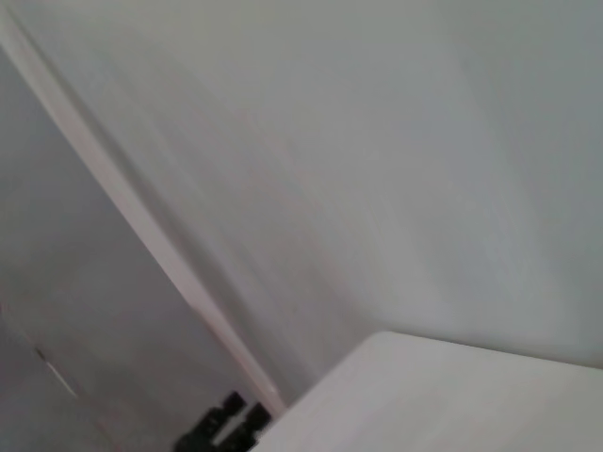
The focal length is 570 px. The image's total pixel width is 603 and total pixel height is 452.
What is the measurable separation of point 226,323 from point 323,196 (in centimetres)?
79.6

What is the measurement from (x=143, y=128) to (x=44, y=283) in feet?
1.74

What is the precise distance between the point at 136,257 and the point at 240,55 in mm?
850

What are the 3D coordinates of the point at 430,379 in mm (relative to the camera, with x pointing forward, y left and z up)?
(661, -141, -175)

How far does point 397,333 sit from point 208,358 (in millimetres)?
802

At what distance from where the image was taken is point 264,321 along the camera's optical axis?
1233 millimetres

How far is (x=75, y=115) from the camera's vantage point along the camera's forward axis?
1.29m

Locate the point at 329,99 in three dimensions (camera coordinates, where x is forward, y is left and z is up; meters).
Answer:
(0.609, -0.023, 0.137)

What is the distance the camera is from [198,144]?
3.037 feet

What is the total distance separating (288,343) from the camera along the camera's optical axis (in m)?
1.19

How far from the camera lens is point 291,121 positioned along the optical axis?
26.90 inches

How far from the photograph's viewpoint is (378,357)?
0.78m

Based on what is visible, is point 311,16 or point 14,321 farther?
point 14,321

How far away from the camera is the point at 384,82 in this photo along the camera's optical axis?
0.53 meters

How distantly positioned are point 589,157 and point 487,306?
0.25 meters

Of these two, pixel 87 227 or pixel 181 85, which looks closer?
pixel 181 85

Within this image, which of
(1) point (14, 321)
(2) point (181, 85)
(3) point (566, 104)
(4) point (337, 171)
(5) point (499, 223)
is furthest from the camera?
(1) point (14, 321)

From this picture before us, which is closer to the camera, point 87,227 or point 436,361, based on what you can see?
point 436,361

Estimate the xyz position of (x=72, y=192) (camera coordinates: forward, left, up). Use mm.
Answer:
(1352, 554, 82)

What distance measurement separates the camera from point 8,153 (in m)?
1.31

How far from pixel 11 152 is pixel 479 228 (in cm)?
113.6

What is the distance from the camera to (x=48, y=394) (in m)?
1.39

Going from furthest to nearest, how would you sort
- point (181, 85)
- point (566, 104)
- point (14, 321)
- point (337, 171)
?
1. point (14, 321)
2. point (181, 85)
3. point (337, 171)
4. point (566, 104)
